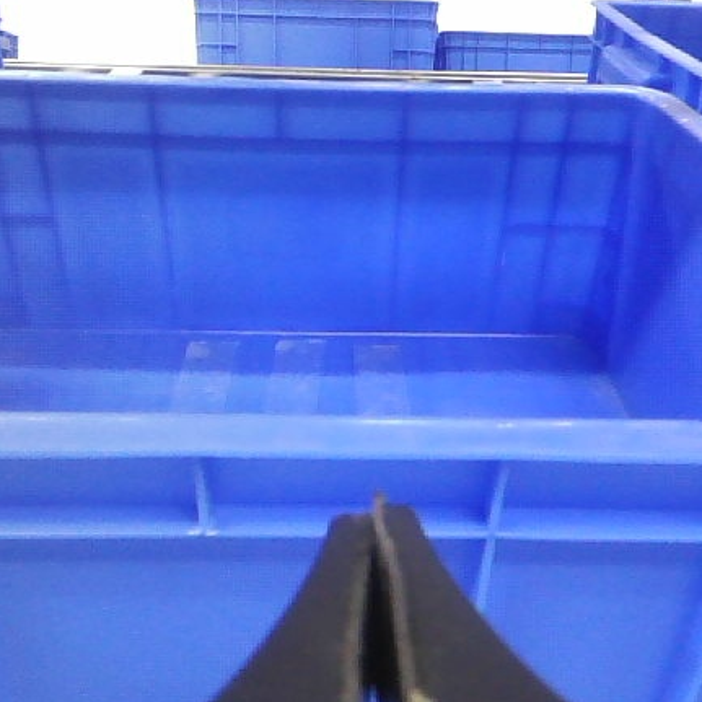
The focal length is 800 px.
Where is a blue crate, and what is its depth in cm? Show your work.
Location: (241, 28)
Endpoints: (196, 29), (436, 36)
Span in the image = √((436 − 196)² + (36 − 29)²) = 240 px
Actual span ≈ 42.7 cm
Depth = focal length × actual span / span in the image = 800 × 42.7 / 240 = 142.3 cm
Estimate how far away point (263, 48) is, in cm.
142.6
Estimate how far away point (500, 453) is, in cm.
17.6
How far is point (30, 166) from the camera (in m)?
0.456
